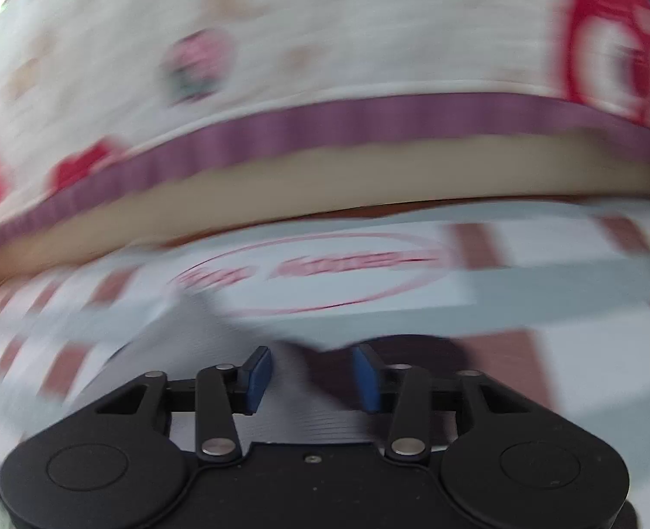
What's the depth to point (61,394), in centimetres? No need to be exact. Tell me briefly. Roughly 23 centimeters from the viewpoint.
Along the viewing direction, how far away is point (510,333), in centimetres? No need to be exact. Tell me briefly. Roughly 19 centimeters from the viewpoint.
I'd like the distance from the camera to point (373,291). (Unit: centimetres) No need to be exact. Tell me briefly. Somewhere near 25 centimeters.
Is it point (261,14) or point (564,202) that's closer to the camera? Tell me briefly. I'd say point (261,14).
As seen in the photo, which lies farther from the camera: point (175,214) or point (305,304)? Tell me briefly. Point (175,214), by depth.
